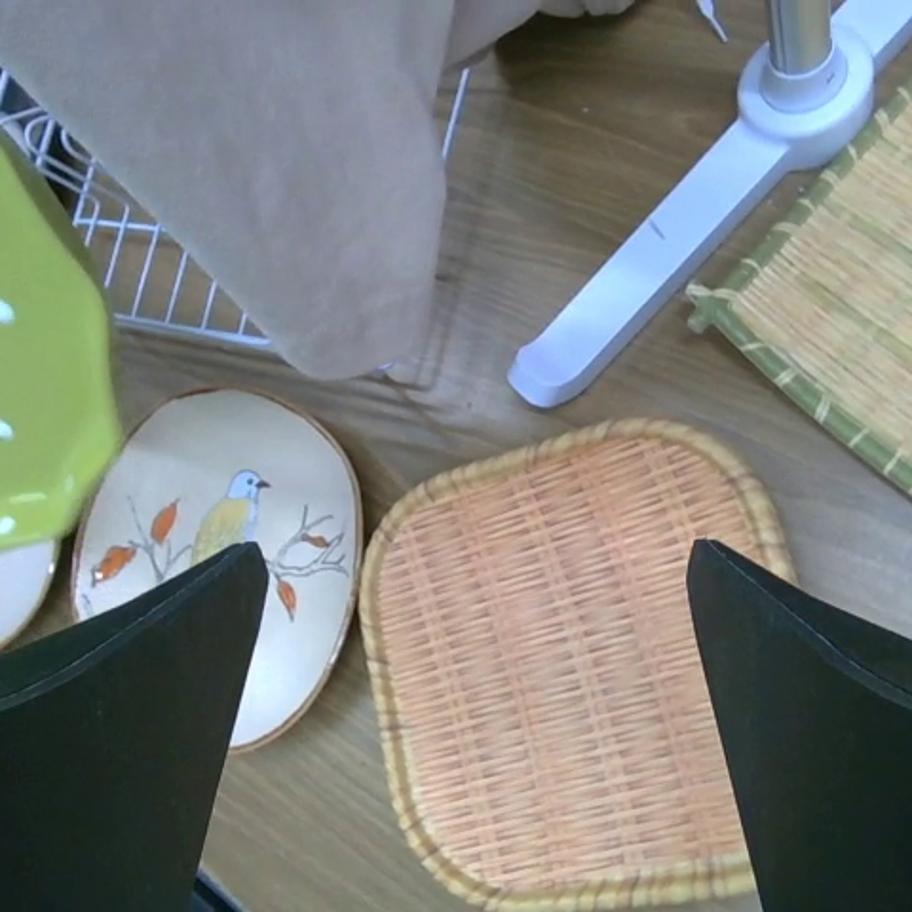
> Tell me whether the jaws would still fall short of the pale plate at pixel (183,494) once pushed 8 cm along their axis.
yes
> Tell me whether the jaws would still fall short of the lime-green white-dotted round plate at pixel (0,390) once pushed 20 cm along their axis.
no
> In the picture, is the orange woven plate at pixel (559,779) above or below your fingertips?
below
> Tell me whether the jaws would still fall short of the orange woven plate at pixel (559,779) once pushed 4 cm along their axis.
no
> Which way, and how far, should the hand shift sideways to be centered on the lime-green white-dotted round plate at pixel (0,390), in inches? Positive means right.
-6.3
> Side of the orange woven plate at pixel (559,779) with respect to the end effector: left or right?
right
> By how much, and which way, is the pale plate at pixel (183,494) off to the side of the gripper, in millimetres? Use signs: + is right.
-180
